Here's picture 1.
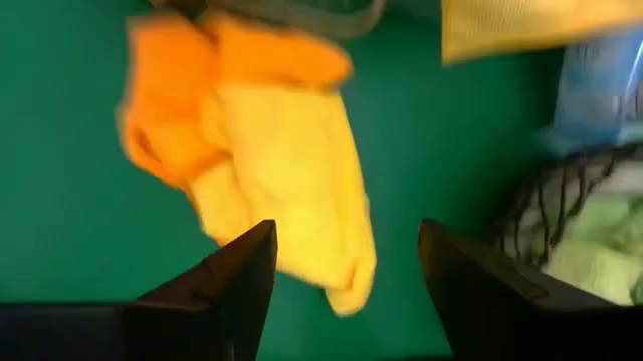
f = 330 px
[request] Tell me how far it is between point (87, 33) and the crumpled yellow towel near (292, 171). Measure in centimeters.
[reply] 18.3cm
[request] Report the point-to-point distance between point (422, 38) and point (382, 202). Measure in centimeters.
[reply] 16.4cm
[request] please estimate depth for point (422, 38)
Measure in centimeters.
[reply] 31.2cm
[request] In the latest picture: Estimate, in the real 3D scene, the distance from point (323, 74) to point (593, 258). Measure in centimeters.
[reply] 25.6cm
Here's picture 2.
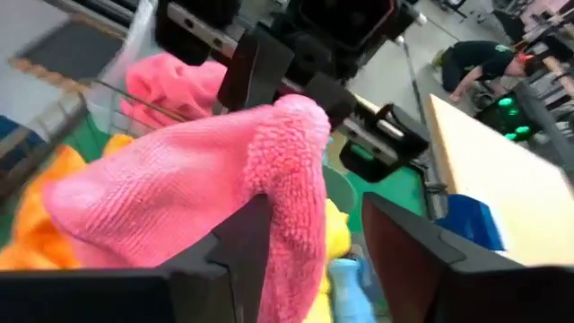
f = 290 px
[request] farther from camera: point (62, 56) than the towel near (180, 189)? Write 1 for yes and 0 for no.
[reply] 1
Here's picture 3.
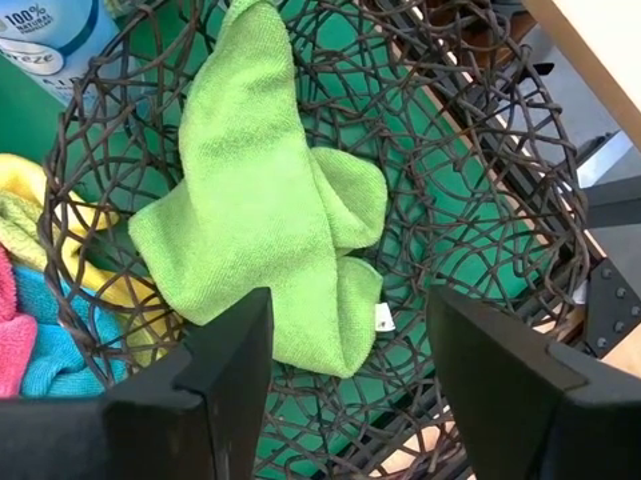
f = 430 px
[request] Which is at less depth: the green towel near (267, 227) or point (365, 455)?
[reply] The green towel near (267, 227)
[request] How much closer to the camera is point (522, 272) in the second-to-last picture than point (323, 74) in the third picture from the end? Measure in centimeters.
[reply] 21.6cm
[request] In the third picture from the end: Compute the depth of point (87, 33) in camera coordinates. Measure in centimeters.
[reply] 24.0cm
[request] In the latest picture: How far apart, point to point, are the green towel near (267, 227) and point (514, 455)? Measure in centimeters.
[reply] 20.1cm
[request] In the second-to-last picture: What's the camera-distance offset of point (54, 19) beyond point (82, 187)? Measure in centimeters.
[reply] 142.4cm
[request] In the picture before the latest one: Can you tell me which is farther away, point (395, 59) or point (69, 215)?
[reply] Point (395, 59)
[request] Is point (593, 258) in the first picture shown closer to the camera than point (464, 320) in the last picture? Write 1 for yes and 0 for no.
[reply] 0
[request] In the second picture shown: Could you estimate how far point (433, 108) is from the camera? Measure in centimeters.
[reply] 102.7cm
